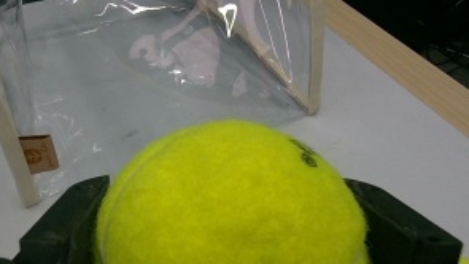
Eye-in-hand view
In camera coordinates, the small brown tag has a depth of 8 in.
